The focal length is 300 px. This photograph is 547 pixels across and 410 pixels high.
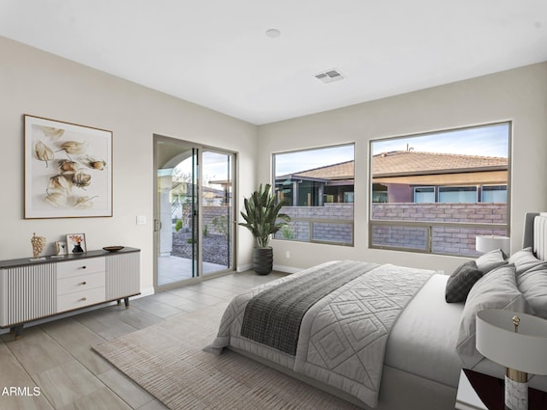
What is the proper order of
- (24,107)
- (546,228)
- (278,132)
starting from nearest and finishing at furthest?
(546,228)
(24,107)
(278,132)

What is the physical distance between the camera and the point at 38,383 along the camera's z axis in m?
2.15

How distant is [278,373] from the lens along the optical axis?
7.39ft

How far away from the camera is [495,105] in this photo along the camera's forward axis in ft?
11.7

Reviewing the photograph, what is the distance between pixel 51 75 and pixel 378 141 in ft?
14.0

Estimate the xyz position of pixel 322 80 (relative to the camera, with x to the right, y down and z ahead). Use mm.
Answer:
(643, -1615, 3842)

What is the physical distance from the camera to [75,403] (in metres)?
1.93

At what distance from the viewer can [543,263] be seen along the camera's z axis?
1.99 metres

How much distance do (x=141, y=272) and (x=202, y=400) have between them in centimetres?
256

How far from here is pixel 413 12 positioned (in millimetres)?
2453

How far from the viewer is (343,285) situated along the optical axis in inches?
106

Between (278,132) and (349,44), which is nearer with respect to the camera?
(349,44)

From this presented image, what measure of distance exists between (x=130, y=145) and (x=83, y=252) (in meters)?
1.46

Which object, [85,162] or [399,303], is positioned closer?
[399,303]

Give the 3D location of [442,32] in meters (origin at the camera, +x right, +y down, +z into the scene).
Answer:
(1.57, -1.61, 2.73)

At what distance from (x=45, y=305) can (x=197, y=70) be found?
2.97m

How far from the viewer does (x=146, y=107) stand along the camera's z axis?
13.5ft

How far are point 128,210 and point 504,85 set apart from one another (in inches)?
195

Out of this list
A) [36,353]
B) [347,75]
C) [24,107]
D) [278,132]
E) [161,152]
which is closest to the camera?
[36,353]

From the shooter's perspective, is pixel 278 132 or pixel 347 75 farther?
pixel 278 132

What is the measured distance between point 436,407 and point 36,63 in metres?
4.48

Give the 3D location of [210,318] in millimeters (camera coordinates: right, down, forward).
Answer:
(-689, 1258, 3302)

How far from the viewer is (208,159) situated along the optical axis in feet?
16.8
